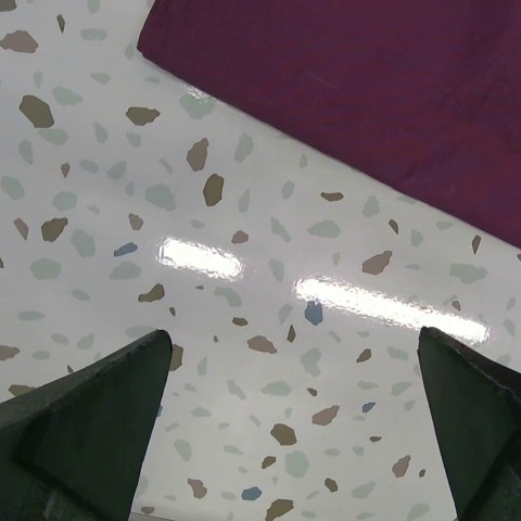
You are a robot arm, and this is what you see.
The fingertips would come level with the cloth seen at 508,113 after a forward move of 6 in.
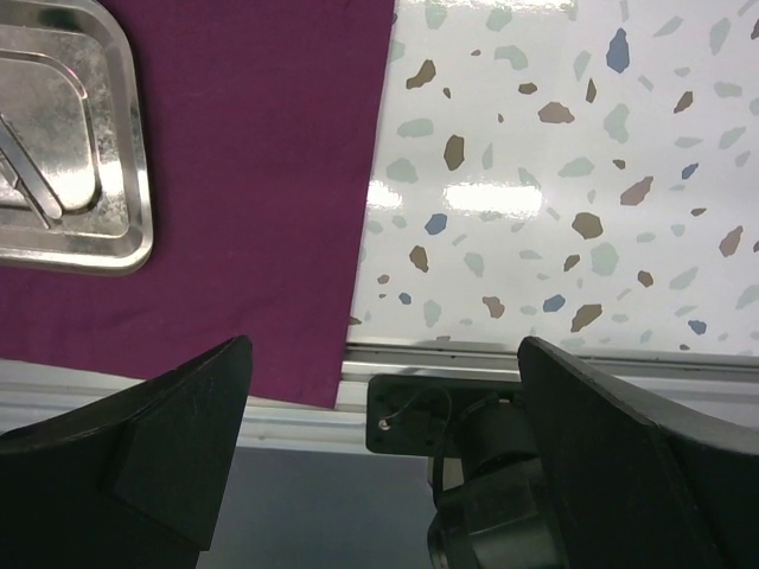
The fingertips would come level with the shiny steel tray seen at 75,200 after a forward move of 6 in.
